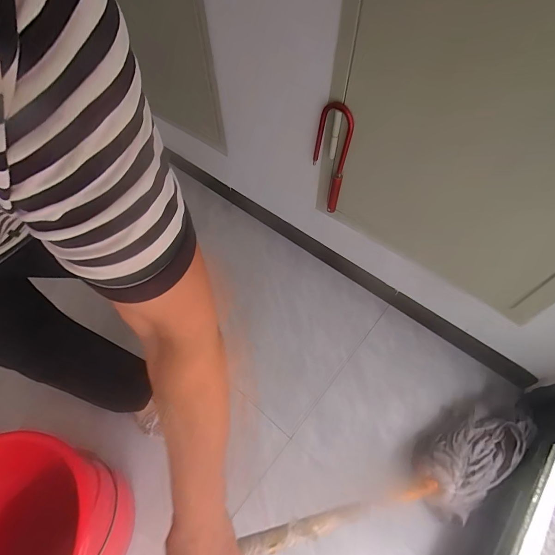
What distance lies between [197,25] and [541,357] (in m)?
1.32

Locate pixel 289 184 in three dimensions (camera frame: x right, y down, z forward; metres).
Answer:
(0.043, -0.328, 1.116)

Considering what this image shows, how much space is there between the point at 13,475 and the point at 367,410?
885 mm

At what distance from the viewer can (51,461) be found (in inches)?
27.22

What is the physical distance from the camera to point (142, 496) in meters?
0.77

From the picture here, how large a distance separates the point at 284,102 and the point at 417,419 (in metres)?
1.01

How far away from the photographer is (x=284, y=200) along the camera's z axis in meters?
1.19

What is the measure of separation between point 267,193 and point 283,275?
12.88 inches

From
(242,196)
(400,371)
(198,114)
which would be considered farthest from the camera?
(242,196)

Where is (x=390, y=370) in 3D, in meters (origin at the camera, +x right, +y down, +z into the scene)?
(0.367, 0.300, 1.025)

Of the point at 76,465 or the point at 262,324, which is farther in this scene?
the point at 262,324

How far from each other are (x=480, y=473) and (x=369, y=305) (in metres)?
0.55

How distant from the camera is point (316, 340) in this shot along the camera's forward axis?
110.4 centimetres

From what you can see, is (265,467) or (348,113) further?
(265,467)

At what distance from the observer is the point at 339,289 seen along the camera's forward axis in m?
1.20

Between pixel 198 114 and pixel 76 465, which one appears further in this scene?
pixel 198 114

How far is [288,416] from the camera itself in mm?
956

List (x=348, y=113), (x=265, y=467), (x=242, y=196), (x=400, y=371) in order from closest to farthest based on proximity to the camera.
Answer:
(x=348, y=113), (x=265, y=467), (x=400, y=371), (x=242, y=196)

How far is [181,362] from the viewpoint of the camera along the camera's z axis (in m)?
0.28

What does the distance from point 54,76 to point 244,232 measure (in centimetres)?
123.3

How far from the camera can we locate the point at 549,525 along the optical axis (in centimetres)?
80.6

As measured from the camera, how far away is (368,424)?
37.64 inches

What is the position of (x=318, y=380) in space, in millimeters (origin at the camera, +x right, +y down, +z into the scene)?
(133, 333, 1021)
